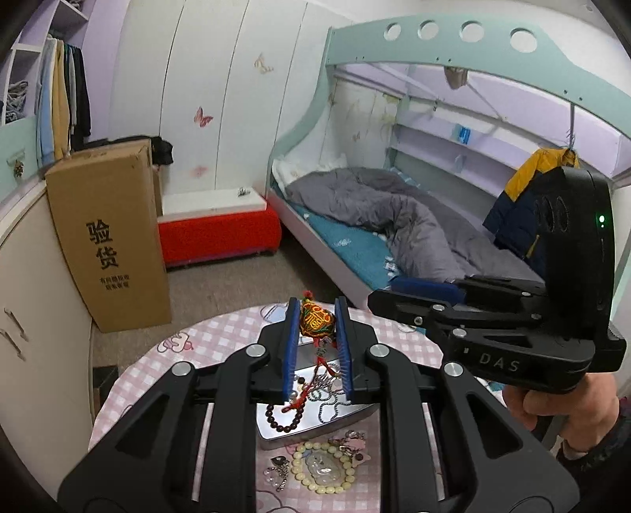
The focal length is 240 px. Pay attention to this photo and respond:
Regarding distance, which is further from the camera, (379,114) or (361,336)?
(379,114)

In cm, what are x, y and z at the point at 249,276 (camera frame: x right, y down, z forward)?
(-41.6, 19.9, 144.6)

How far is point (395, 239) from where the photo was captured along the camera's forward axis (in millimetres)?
1152

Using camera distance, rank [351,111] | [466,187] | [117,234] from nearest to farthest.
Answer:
[117,234] < [466,187] < [351,111]

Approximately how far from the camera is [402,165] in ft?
6.904

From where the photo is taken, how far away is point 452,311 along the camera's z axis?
11.2 cm

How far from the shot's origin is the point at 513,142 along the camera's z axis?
1185 millimetres

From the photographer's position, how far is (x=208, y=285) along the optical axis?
129.6 centimetres

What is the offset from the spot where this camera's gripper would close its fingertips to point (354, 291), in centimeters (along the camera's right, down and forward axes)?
(15.7, 16.7, 88.6)

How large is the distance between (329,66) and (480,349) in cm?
182.2

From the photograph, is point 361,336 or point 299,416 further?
point 299,416

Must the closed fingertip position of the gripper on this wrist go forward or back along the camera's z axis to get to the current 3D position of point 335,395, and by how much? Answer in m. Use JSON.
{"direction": "forward", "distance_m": 0.124}

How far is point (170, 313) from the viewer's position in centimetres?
105.3

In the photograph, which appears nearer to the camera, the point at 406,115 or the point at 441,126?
the point at 441,126

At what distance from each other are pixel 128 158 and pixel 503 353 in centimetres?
92.5

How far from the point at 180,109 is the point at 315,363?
4.899ft

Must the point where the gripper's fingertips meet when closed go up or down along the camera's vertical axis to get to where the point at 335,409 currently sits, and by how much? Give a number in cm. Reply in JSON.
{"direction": "down", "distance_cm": 16.0}

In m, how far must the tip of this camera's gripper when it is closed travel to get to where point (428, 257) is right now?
0.833

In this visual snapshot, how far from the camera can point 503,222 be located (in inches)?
45.69

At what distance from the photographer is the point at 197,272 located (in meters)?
1.362

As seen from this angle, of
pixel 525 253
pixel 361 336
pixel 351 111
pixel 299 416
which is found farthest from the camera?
pixel 351 111

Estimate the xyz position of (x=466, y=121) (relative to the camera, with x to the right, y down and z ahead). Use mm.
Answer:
(1160, -951, 1462)

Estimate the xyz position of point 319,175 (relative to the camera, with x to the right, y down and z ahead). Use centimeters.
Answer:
(1.2, -45.6, 158.3)

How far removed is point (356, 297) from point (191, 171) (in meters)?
1.245

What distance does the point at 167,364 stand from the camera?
23.7cm

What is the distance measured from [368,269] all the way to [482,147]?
134.6 centimetres

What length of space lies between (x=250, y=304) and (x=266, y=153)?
100.5 cm
